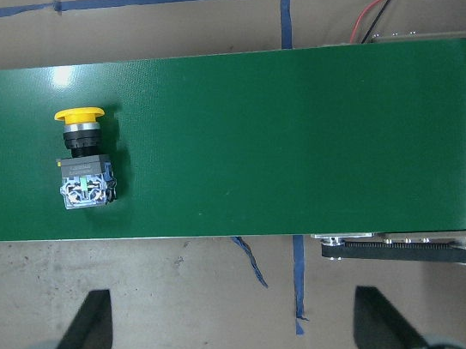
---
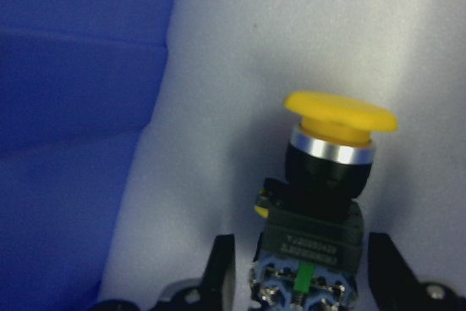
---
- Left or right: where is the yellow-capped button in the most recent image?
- Right.
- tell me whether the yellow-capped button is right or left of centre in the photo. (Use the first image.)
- Left.
